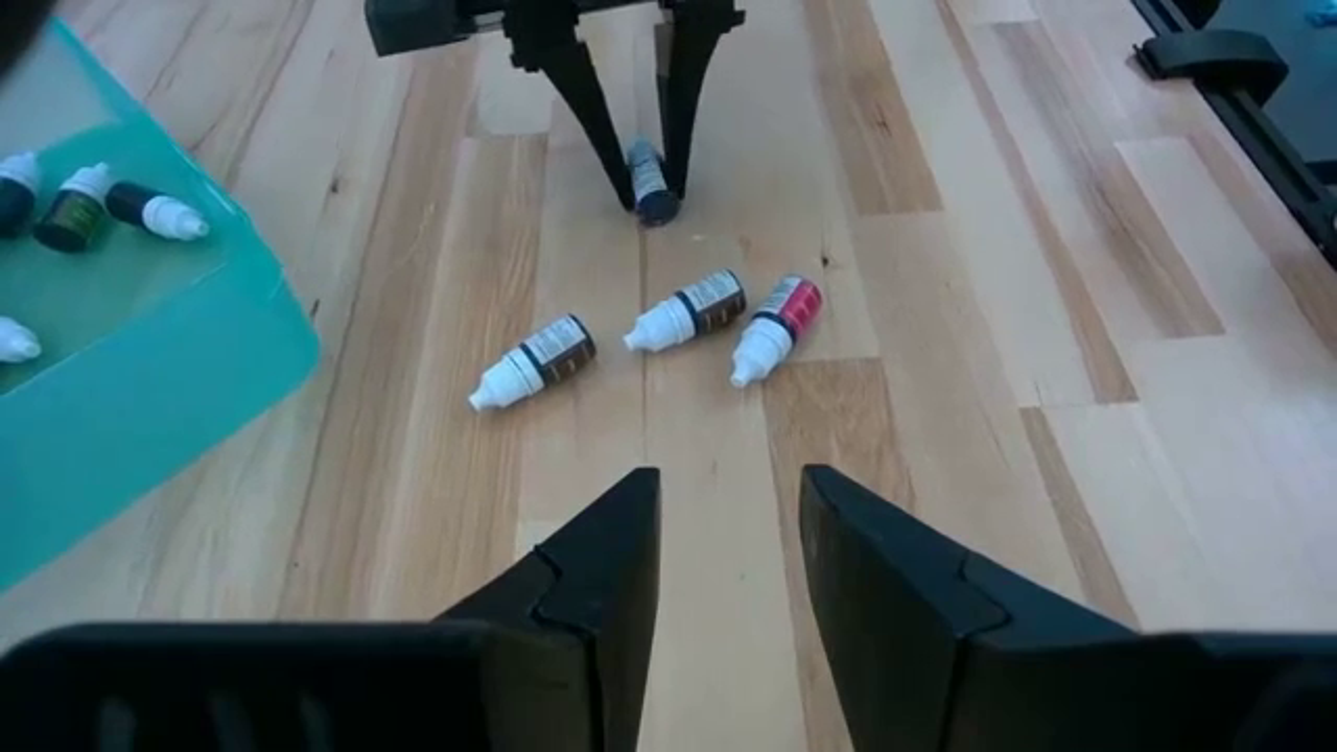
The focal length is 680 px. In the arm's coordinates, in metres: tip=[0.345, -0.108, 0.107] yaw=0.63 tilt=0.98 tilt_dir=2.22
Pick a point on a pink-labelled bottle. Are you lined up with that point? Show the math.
Pink-labelled bottle: pixel (786, 314)
Spot straight below the gripper: (718, 670)
Error right in the picture ≈ 0.028 m
Error up in the picture ≈ 0.116 m
Picture right, in the arm's axes = (cos(yaw), sin(yaw)) = (cos(0.63), sin(0.63)) = (0.808, 0.589)
Picture up, in the arm's axes = (-sin(yaw), cos(yaw)) = (-0.589, 0.808)
Move = error right * picture right + error up * picture up = 0.028 * (0.808, 0.589) + 0.116 * (-0.589, 0.808) = (-0.046, 0.110) m
New position = tip + move = (0.345, -0.108) + (-0.046, 0.110) = (0.299, 0.002) m
Length of the move = sqrt((-0.046)^2 + 0.110^2) = 0.119 m
Lined up (within 0.02 m)? 0.119 >= 0.02, so no
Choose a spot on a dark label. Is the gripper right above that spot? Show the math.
Dark label: pixel (558, 345)
Spot straight below the gripper: (718, 670)
Error right in the picture ≈ -0.054 m
Error up in the picture ≈ 0.106 m
Picture right, in the arm's axes = (cos(yaw), sin(yaw)) = (cos(0.63), sin(0.63)) = (0.808, 0.589)
Picture up, in the arm's axes = (-sin(yaw), cos(yaw)) = (-0.589, 0.808)
Move = error right * picture right + error up * picture up = -0.054 * (0.808, 0.589) + 0.106 * (-0.589, 0.808) = (-0.106, 0.054) m
New position = tip + move = (0.345, -0.108) + (-0.106, 0.054) = (0.239, -0.054) m
Length of the move = sqrt((-0.106)^2 + 0.054^2) = 0.119 m
Lined up (within 0.02 m)? 0.119 >= 0.02, so no
